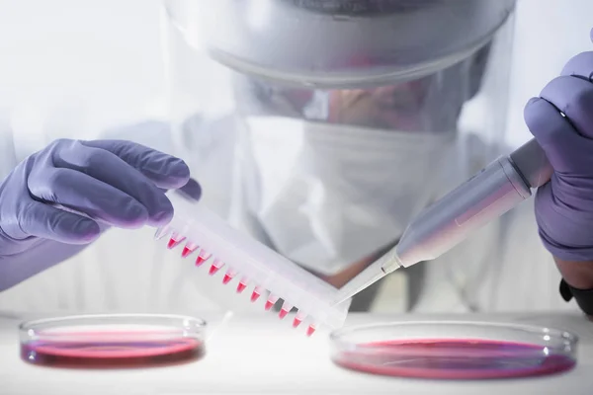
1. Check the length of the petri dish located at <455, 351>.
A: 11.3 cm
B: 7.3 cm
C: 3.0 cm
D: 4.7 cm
A
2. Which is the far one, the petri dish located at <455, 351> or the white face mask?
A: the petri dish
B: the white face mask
B
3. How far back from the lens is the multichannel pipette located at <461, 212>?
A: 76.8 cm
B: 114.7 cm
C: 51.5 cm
C
